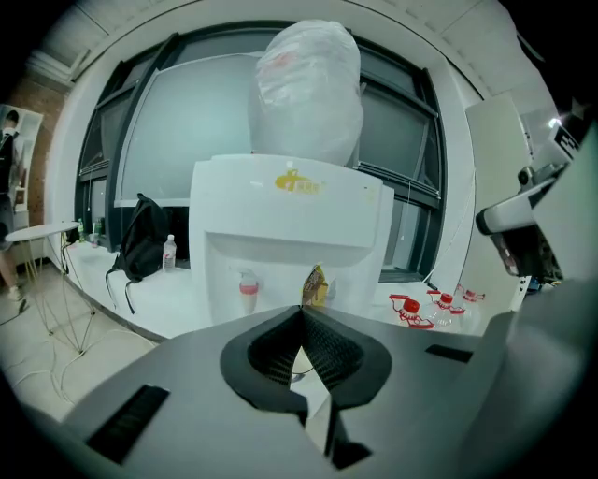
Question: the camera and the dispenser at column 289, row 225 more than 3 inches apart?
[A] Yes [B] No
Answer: [A] Yes

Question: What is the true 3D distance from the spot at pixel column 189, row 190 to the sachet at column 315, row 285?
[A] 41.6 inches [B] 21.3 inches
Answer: [A] 41.6 inches

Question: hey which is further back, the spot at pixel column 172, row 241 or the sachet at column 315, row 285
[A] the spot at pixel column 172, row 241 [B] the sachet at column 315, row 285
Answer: [A] the spot at pixel column 172, row 241

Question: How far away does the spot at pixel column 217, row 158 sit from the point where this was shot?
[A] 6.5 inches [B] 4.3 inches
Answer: [A] 6.5 inches

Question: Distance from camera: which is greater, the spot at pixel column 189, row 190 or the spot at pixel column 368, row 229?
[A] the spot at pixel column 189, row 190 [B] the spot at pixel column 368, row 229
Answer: [A] the spot at pixel column 189, row 190

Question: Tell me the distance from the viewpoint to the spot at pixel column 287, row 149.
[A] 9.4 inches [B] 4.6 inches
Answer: [A] 9.4 inches

